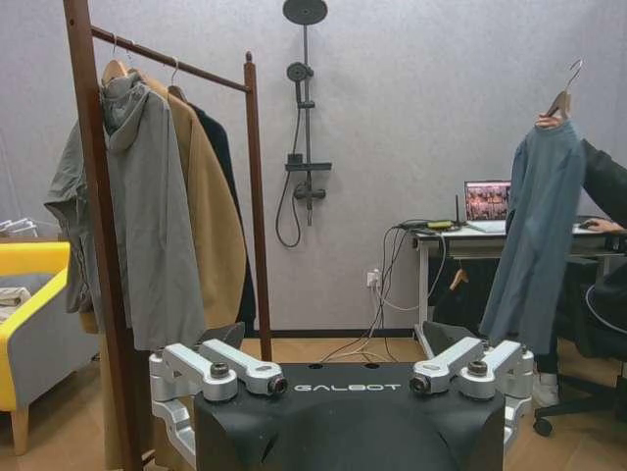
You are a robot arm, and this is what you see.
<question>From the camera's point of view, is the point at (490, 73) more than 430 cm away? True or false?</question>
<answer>False</answer>
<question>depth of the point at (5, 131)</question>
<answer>242 cm</answer>
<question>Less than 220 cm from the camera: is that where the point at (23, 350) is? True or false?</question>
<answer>True</answer>
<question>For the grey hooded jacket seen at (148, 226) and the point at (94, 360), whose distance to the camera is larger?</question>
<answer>The point at (94, 360)</answer>
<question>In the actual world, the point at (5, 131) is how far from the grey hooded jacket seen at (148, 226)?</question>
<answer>224 cm</answer>
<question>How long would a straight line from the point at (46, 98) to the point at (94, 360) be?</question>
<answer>163 cm</answer>
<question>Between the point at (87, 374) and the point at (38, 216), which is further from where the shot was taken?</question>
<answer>The point at (38, 216)</answer>
